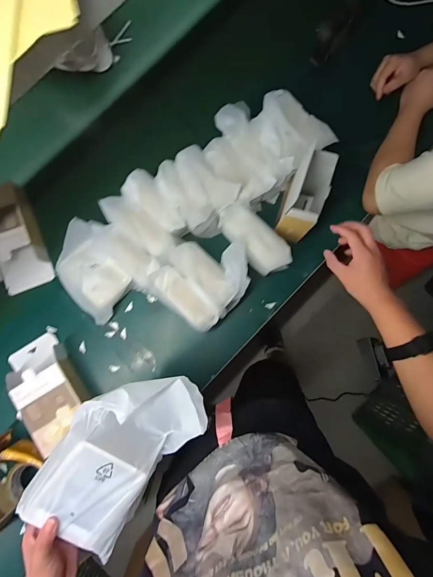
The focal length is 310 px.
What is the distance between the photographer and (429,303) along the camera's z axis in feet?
4.87

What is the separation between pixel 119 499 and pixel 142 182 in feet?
1.81

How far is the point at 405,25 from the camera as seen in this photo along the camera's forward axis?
78.8 cm

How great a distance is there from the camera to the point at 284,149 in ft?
2.15

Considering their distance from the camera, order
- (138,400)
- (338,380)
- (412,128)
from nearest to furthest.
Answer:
(138,400), (412,128), (338,380)

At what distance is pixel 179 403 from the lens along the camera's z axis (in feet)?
1.51

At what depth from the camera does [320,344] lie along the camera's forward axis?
143.4 cm

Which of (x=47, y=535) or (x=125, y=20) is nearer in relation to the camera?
(x=47, y=535)

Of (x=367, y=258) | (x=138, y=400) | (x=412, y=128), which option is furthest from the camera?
(x=412, y=128)

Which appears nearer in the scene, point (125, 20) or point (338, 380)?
point (125, 20)

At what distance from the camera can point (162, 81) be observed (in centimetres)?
78.0

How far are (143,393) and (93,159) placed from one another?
0.60 m

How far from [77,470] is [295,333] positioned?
1.21 meters

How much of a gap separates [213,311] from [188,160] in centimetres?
32.3

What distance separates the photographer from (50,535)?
1.332 ft

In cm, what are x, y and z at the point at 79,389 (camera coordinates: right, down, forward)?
(-30.3, 22.2, 69.1)

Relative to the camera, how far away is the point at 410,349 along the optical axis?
453 mm

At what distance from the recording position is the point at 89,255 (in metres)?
0.68

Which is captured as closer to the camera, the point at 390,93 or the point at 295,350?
the point at 390,93

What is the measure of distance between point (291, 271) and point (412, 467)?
44.6cm

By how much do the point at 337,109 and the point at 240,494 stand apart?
81.7cm

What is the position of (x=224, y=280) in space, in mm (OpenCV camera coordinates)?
(17, -17, 637)

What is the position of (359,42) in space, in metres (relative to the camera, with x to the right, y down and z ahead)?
(0.334, -0.575, 0.729)
